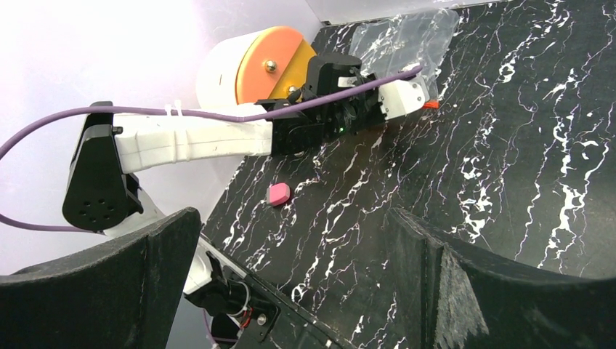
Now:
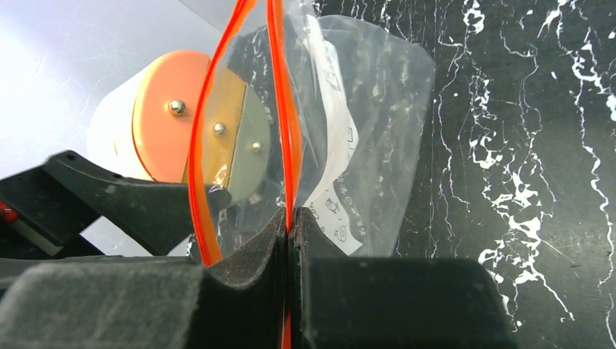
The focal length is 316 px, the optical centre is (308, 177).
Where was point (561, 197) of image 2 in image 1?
[505, 211]
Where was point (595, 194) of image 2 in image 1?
[527, 215]
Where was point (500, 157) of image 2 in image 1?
[479, 174]
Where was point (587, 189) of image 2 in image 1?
[523, 211]
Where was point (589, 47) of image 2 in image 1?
[571, 118]
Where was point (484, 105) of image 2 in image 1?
[485, 136]
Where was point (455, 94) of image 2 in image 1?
[469, 122]
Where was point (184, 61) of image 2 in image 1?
[285, 36]
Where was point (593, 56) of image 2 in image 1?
[570, 124]
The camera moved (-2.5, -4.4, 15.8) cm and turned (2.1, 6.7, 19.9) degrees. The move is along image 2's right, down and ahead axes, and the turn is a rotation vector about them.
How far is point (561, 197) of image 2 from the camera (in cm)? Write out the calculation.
In image 1: (505, 211)
Lens distortion: small
Corrected for the turn = (505, 211) rotated by (-2.1, -6.7, -19.9) degrees = (459, 161)
Parallax in x = 459 - 561 = -102 px
Pixels from centre = 459 - 308 = 151 px
Depth = (focal length · move right - pixels from centre · move ahead) / parallax = (316 · (-2.5) - 151 · 15.8) / (-102) = (-790 - 2385.8) / (-102) = -3175.8 / (-102) = 31.1 cm
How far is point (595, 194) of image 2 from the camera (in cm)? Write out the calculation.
In image 1: (527, 215)
Lens distortion: small
Corrected for the turn = (527, 215) rotated by (-2.1, -6.7, -19.9) degrees = (479, 158)
Parallax in x = 479 - 595 = -116 px
Pixels from centre = 479 - 308 = 171 px
Depth = (focal length · move right - pixels from centre · move ahead) / parallax = (316 · (-2.5) - 171 · 15.8) / (-116) = (-790 - 2701.8) / (-116) = -3491.8 / (-116) = 30.1 cm
